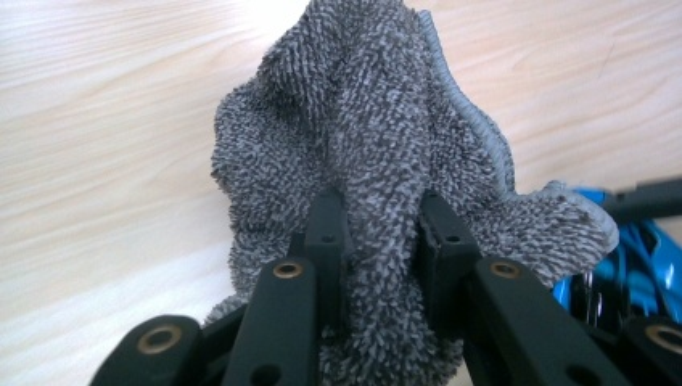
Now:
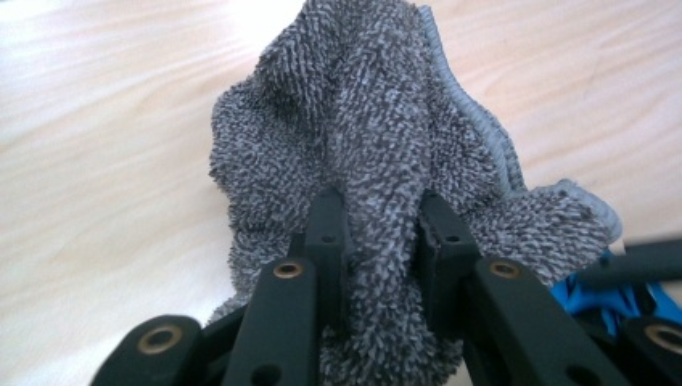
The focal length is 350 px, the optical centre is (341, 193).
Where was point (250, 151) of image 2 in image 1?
moved
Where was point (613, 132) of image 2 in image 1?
[623, 107]
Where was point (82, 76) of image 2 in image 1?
[162, 31]
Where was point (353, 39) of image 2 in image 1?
moved
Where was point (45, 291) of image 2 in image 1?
[147, 209]
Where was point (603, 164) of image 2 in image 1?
[614, 133]
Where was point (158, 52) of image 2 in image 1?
[227, 14]
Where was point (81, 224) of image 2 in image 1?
[172, 156]
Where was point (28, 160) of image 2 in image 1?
[121, 100]
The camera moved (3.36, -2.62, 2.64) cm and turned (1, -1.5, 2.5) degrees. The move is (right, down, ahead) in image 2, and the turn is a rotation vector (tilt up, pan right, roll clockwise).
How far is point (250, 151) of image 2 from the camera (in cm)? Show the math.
Same point in image 1: it moved, so can't triangulate
Estimated depth ≈ 10.3 cm
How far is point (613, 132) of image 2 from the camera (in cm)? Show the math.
Same point in image 1: (623, 107)
Lens distortion: small
With the camera's turn undone = (623, 107) rotated by (-1, 1.5, -2.5) degrees = (633, 99)
Shift in y = 99 - 132 = -33 px
Pixels from centre = 99 - 193 = -94 px
Depth = (focal length * move down - pixels from centre * move ahead) / shift = (350 * (-2.62) - (-94) * 2.64) / (-33) = (-917 - (-248.16)) / (-33) = -668.84 / (-33) = 20.3 cm
